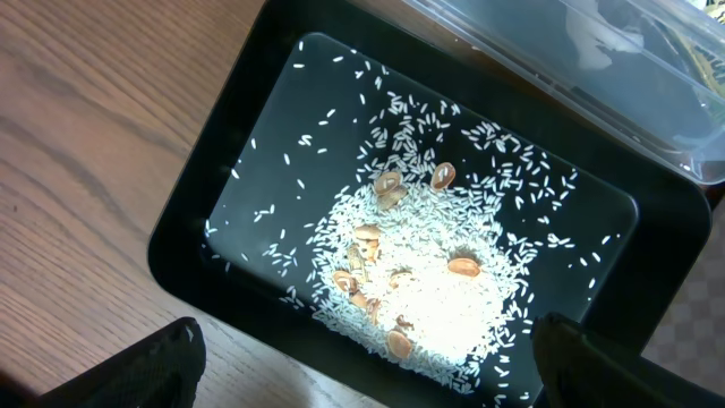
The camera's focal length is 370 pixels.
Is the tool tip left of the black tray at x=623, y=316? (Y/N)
Y
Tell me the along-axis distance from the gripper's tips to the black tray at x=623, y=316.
Estimated 9.7 cm.
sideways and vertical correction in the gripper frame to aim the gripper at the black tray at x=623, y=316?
The gripper should go 15.6 cm to the right and 8.4 cm down.
